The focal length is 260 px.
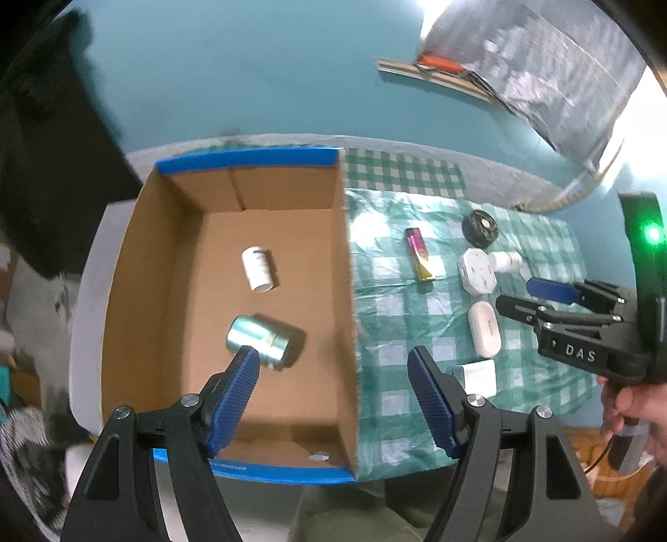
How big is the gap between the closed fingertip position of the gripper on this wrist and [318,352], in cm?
15.4

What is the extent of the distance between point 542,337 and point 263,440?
0.270m

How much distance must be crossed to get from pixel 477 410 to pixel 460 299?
10.97 inches

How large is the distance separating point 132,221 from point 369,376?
0.310 meters

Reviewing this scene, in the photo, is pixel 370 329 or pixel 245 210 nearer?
pixel 370 329

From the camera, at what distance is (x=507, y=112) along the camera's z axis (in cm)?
58.0

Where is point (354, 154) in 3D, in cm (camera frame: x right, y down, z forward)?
(7.7, -43.7, 81.0)

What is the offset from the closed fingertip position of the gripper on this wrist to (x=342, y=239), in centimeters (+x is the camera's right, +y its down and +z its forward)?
(1.0, -7.2, 10.2)

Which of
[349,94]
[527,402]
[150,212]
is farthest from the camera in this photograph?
[349,94]

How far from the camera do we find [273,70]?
1.762 feet

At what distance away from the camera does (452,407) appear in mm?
70

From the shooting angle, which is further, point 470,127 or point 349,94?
point 470,127

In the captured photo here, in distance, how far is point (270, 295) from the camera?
295mm

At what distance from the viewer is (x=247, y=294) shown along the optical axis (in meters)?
0.293

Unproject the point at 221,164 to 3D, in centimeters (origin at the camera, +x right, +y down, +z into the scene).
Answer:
(-12.4, -13.0, 24.6)

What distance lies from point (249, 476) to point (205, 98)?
3.048ft

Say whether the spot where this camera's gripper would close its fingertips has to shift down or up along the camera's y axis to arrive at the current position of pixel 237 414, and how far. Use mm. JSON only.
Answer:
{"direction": "down", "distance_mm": 17}

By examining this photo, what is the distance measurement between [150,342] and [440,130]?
97.6cm

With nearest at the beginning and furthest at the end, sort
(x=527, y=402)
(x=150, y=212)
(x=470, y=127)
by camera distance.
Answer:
1. (x=150, y=212)
2. (x=527, y=402)
3. (x=470, y=127)

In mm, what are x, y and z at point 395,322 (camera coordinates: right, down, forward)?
(76, 50, 297)

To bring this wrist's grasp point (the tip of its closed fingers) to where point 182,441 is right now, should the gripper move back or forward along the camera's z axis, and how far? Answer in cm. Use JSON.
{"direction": "back", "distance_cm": 7.7}

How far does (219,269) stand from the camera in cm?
30.1

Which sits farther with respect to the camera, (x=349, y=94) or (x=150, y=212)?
(x=349, y=94)

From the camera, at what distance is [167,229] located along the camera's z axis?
277 millimetres

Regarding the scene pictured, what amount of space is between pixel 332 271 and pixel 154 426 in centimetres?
26.4

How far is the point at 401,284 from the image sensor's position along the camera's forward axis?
1.031 ft

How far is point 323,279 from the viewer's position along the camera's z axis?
0.307 m
